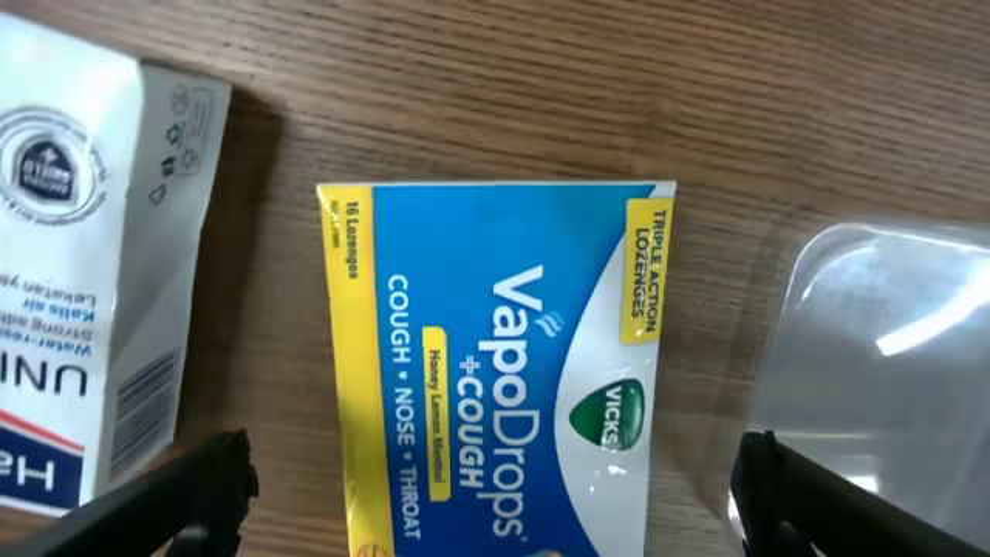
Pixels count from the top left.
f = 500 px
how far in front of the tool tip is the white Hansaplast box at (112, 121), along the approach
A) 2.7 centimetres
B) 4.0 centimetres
A
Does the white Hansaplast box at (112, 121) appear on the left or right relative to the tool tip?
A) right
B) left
B
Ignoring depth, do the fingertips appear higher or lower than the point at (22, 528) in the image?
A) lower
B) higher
B
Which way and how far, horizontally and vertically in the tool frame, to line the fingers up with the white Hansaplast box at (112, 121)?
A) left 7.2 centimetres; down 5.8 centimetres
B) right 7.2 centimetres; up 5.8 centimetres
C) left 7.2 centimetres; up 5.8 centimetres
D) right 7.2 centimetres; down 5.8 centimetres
C
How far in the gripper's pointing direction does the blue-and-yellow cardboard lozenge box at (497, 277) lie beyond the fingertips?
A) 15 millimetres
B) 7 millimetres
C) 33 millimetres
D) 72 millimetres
C
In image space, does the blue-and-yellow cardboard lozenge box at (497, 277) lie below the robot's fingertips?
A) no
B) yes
A
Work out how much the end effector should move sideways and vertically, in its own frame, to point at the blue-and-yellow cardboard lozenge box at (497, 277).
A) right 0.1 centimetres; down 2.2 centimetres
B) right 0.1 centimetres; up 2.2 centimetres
B
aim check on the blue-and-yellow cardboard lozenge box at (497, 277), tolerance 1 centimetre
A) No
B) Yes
A
